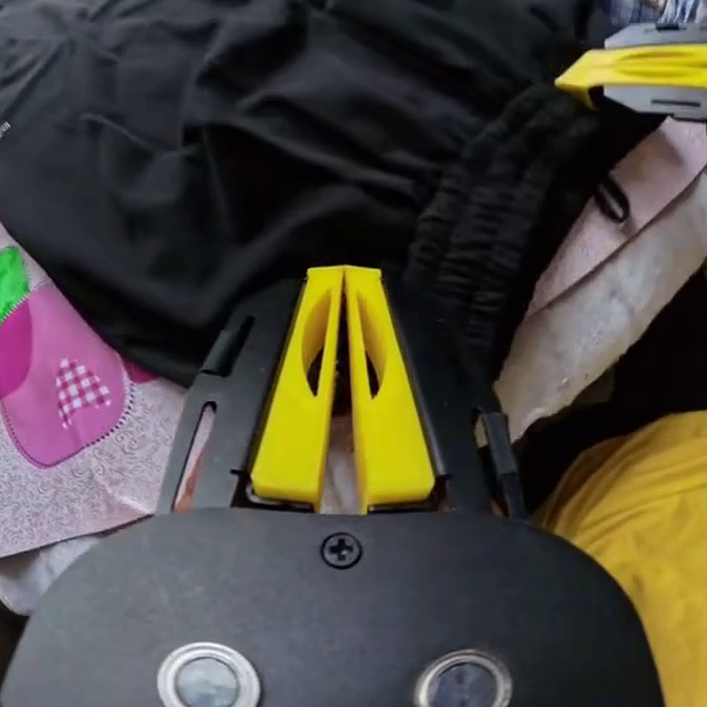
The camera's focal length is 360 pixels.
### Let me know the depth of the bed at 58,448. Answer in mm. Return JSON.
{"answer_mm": 224}

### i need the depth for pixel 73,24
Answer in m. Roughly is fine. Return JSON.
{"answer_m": 0.25}

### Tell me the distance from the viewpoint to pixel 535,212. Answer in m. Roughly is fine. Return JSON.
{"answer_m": 0.20}

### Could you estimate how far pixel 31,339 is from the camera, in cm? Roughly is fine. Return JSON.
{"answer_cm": 23}

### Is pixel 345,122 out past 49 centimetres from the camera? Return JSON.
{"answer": false}

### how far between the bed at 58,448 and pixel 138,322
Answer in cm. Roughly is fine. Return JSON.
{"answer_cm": 13}

